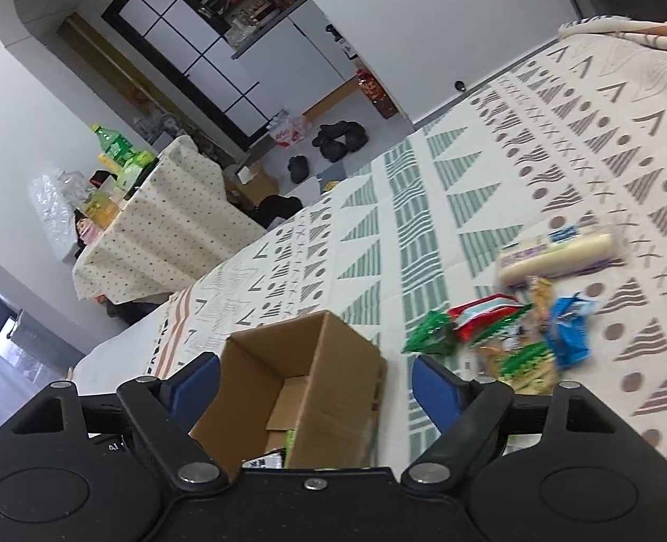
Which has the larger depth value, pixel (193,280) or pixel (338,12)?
Pixel (338,12)
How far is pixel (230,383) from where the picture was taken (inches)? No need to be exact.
Approx. 15 inches
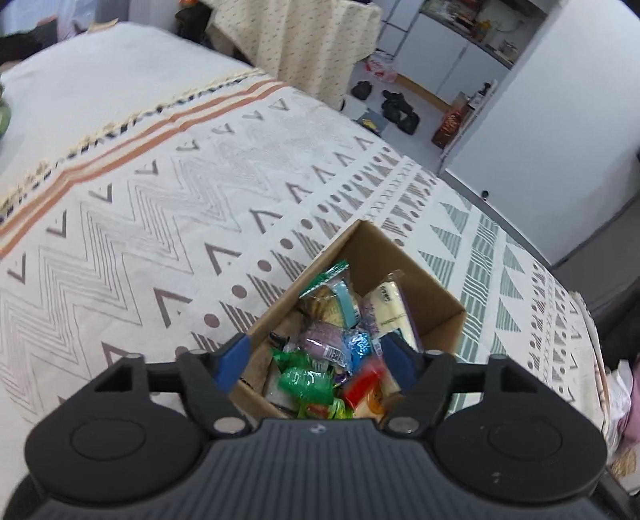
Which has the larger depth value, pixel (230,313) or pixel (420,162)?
Pixel (420,162)
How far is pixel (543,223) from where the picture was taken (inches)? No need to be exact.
Approx. 50 inches
